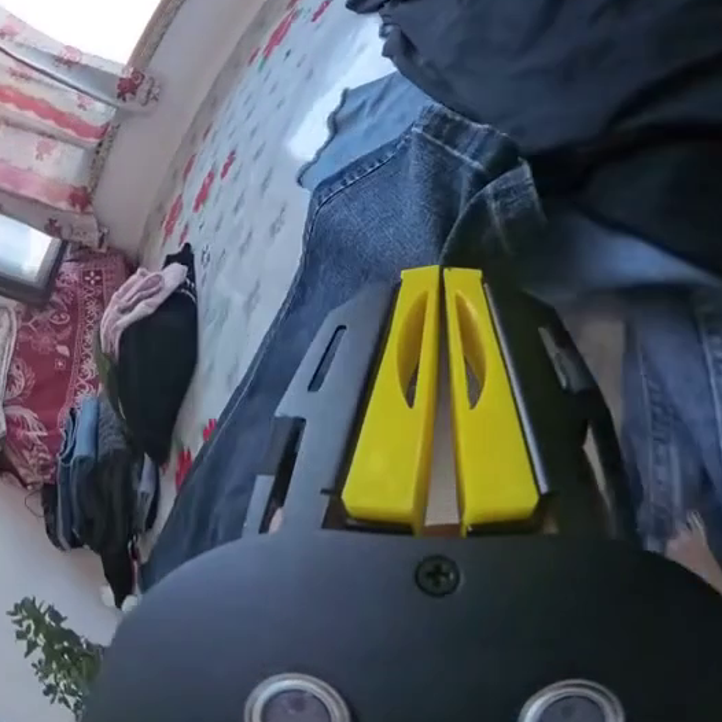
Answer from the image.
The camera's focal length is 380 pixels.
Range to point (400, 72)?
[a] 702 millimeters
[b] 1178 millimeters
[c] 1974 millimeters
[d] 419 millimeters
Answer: [d]
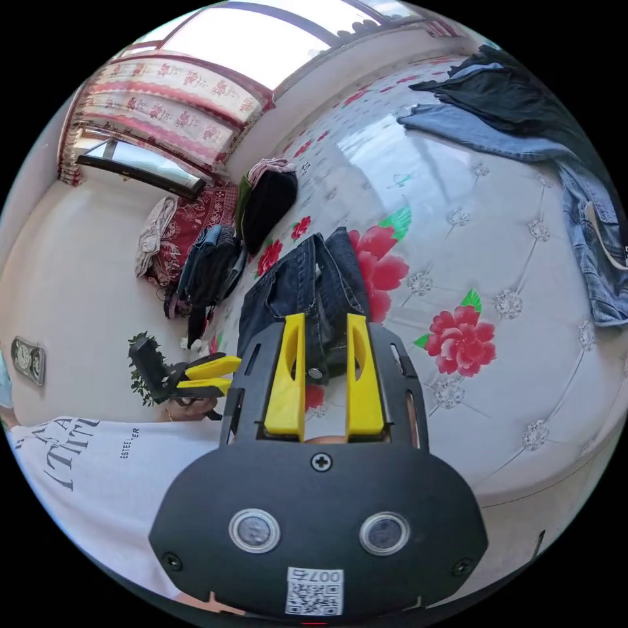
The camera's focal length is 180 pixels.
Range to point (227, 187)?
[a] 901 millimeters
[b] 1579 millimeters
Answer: [b]
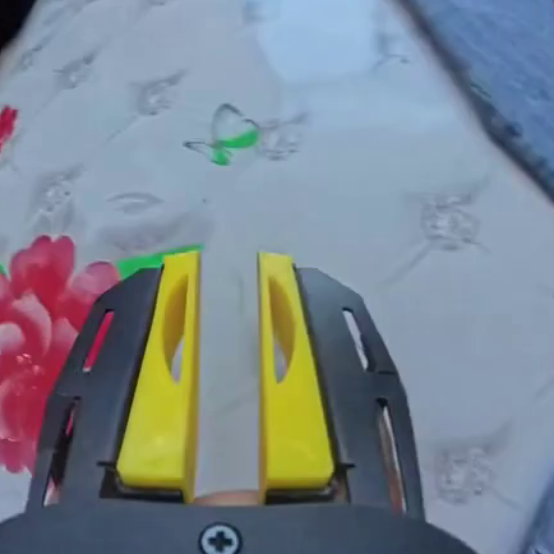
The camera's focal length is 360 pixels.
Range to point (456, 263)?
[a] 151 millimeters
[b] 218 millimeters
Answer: [b]
